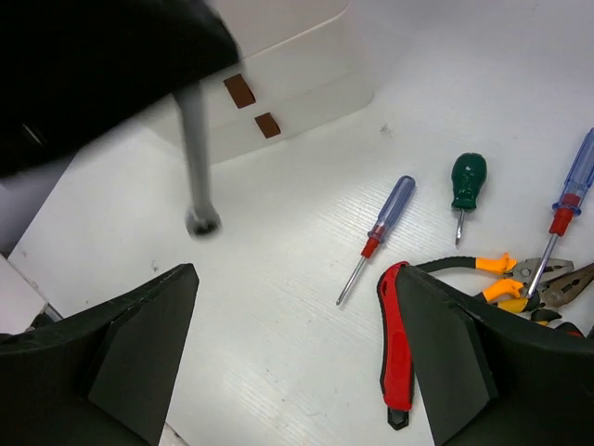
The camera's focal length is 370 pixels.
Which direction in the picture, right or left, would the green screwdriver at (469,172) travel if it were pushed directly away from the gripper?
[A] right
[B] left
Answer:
A
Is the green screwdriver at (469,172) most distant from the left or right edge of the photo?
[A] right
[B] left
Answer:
B
